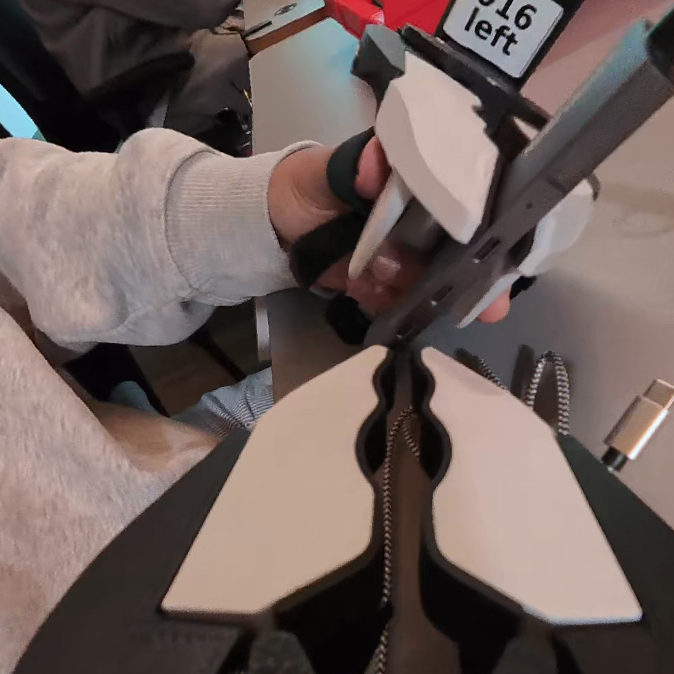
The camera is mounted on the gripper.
How much distance separates the camera from the spot at (35, 370), in mm?
Answer: 278 mm
Find the distance between the spot at (105, 172) and the camera. In mm, please.
Answer: 308 mm
Which is closest to the camera between the spot at (341, 19) and the spot at (379, 337)?
Answer: The spot at (379, 337)
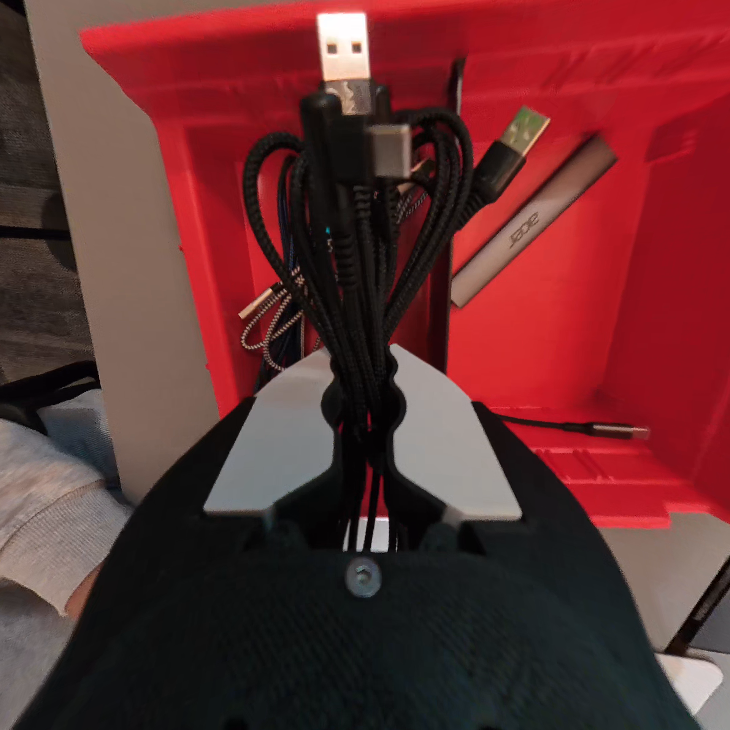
How much distance separates the camera from the spot at (659, 557), in mm?
Answer: 286 mm
Find the distance between the spot at (594, 315) and the camera. In mm, please.
Answer: 215 mm
Which is closest to the camera between the spot at (361, 683) and the spot at (702, 448)?
Answer: The spot at (361, 683)
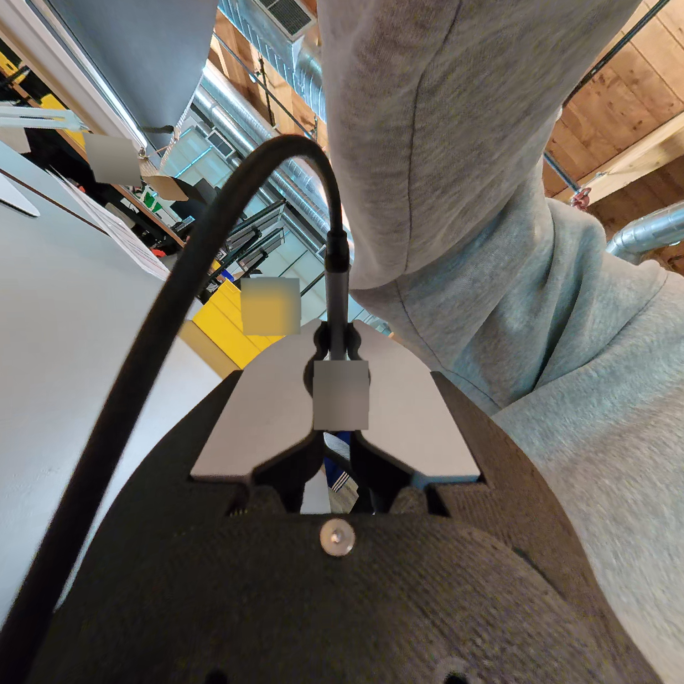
How much distance separates the camera from the spot at (308, 63), in mm?
Answer: 2572 mm
Find the distance between the spot at (591, 10) and the camera. In mm, please.
Answer: 65 mm
Which is closest to the camera between the spot at (144, 276) and the spot at (418, 91)?
Answer: The spot at (418, 91)
